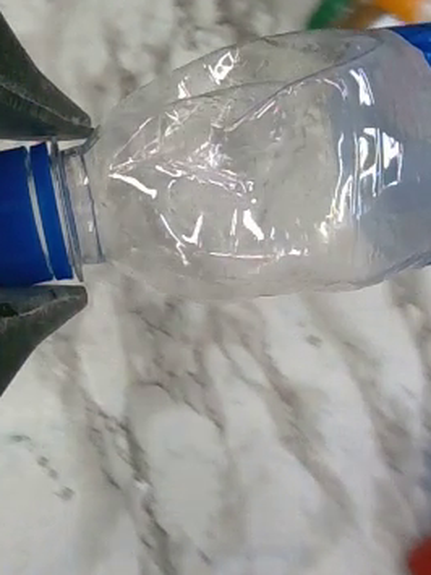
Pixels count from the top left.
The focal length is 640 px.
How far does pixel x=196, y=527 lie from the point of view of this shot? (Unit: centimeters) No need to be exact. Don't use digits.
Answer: thirty-two centimetres
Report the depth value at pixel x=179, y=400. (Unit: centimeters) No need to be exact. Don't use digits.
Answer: thirty-four centimetres
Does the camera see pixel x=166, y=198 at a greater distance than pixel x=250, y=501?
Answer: no
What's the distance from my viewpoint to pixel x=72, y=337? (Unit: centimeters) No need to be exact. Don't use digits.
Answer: thirty-four centimetres
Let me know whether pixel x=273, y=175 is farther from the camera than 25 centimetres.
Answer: no
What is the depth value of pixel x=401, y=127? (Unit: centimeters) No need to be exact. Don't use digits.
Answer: fourteen centimetres
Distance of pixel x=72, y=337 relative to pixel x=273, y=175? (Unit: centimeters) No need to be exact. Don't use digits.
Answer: twenty-three centimetres
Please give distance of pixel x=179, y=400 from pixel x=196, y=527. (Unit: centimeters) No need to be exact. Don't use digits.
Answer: six centimetres
